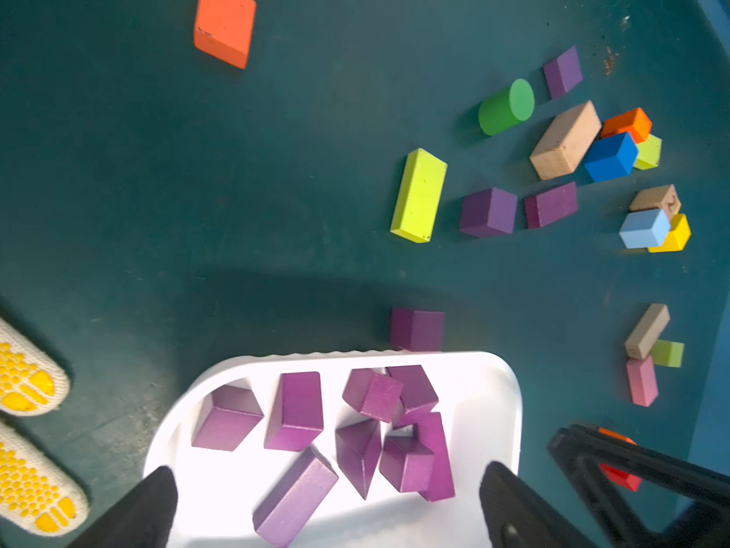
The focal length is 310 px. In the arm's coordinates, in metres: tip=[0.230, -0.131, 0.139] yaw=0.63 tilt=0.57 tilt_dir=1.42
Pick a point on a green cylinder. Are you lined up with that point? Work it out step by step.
Green cylinder: at (506, 107)
Going straight down, the gripper lands at: (250, 361)
Offset right in the picture ~ 0.197 m
Offset up in the picture ~ 0.179 m
Picture right, in the arm's axes = (cos(yaw), sin(yaw)) = (cos(0.63), sin(0.63)) = (0.808, 0.589)
Picture up, in the arm's axes = (-sin(yaw), cos(yaw)) = (-0.589, 0.808)
Move = offset right * picture right + offset up * picture up = 0.197 * (0.808, 0.589) + 0.179 * (-0.589, 0.808) = (0.054, 0.261) m
New position = tip + move = (0.230, -0.131) + (0.054, 0.261) = (0.284, 0.130) m
Length of the move = sqrt(0.054**2 + 0.261**2) = 0.267 m
Lined up (within 0.02 m)? 0.267 >= 0.02, so no
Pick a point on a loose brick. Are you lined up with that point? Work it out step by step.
Loose brick: at (416, 329)
Going straight down, the gripper lands at: (250, 361)
Offset right in the picture ~ 0.115 m
Offset up in the picture ~ 0.017 m
Picture right, in the arm's axes = (cos(yaw), sin(yaw)) = (cos(0.63), sin(0.63)) = (0.808, 0.589)
Picture up, in the arm's axes = (-sin(yaw), cos(yaw)) = (-0.589, 0.808)
Move = offset right * picture right + offset up * picture up = 0.115 * (0.808, 0.589) + 0.017 * (-0.589, 0.808) = (0.083, 0.081) m
New position = tip + move = (0.230, -0.131) + (0.083, 0.081) = (0.313, -0.050) m
Length of the move = sqrt(0.083**2 + 0.081**2) = 0.116 m
Lined up (within 0.02 m)? 0.116 >= 0.02, so no
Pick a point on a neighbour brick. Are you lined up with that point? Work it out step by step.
Neighbour brick: at (552, 206)
Going straight down, the gripper lands at: (250, 361)
Offset right in the picture ~ 0.282 m
Offset up in the picture ~ 0.116 m
Picture right, in the arm's axes = (cos(yaw), sin(yaw)) = (cos(0.63), sin(0.63)) = (0.808, 0.589)
Picture up, in the arm's axes = (-sin(yaw), cos(yaw)) = (-0.589, 0.808)
Move = offset right * picture right + offset up * picture up = 0.282 * (0.808, 0.589) + 0.116 * (-0.589, 0.808) = (0.160, 0.260) m
New position = tip + move = (0.230, -0.131) + (0.160, 0.260) = (0.390, 0.129) m
Length of the move = sqrt(0.160**2 + 0.260**2) = 0.305 m
Lined up (within 0.02 m)? 0.305 >= 0.02, so no
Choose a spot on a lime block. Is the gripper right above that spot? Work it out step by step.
Lime block: at (418, 195)
Going straight down, the gripper lands at: (250, 361)
Offset right in the picture ~ 0.123 m
Offset up in the picture ~ 0.111 m
Picture right, in the arm's axes = (cos(yaw), sin(yaw)) = (cos(0.63), sin(0.63)) = (0.808, 0.589)
Picture up, in the arm's axes = (-sin(yaw), cos(yaw)) = (-0.589, 0.808)
Move = offset right * picture right + offset up * picture up = 0.123 * (0.808, 0.589) + 0.111 * (-0.589, 0.808) = (0.034, 0.162) m
New position = tip + move = (0.230, -0.131) + (0.034, 0.162) = (0.264, 0.031) m
Length of the move = sqrt(0.034**2 + 0.162**2) = 0.166 m
Lined up (within 0.02 m)? 0.166 >= 0.02, so no
